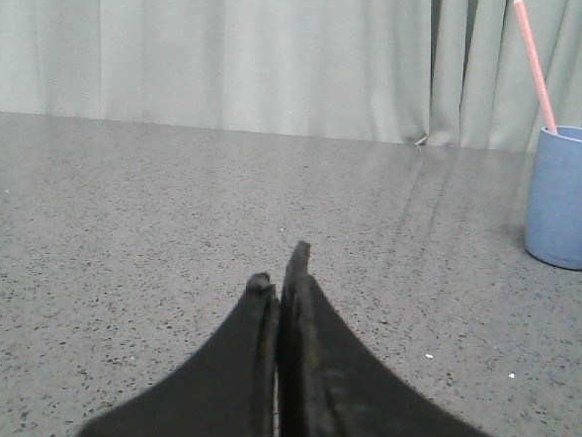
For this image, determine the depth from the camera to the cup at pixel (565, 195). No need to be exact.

approximately 38 cm

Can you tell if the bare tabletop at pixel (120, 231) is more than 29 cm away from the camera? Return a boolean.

true

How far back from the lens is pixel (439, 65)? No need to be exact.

approximately 76 cm

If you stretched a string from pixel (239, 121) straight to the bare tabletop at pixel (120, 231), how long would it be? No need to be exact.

approximately 43 cm

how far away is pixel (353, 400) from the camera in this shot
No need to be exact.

approximately 6 cm

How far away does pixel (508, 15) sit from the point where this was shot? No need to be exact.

approximately 76 cm

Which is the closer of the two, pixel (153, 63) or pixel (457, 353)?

pixel (457, 353)

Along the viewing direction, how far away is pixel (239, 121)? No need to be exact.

approximately 78 cm

